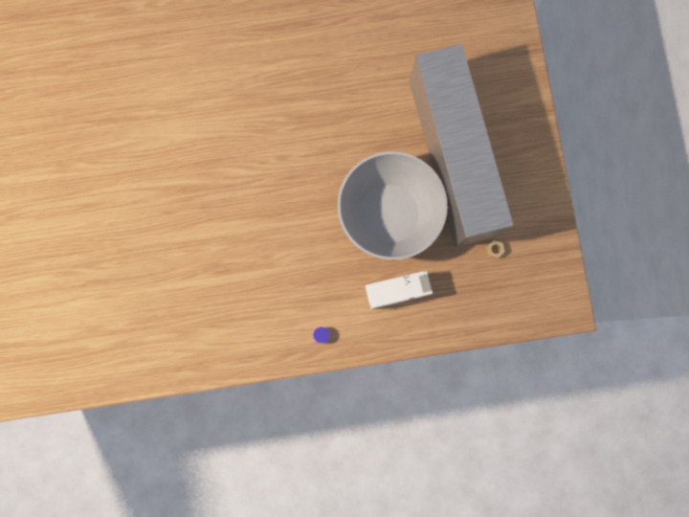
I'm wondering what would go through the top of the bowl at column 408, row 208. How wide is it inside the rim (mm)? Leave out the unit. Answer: 124
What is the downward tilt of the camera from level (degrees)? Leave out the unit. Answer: 83
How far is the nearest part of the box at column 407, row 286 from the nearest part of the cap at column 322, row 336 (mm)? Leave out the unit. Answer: 59
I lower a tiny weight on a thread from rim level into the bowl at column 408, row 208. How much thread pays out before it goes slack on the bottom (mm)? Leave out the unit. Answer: 57
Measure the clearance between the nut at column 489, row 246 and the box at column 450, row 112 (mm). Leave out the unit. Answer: 5
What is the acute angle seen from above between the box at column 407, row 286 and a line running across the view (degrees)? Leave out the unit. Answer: 14
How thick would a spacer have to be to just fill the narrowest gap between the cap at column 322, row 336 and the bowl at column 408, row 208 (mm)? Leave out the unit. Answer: 107
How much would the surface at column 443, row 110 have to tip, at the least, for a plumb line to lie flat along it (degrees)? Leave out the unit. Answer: 90
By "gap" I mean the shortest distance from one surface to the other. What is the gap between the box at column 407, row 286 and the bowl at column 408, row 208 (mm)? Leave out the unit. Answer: 23
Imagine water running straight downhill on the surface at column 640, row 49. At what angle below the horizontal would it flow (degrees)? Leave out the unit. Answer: 90
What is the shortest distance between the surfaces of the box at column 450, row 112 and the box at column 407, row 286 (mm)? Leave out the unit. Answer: 51
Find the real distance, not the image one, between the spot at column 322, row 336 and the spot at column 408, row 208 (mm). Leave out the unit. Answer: 194
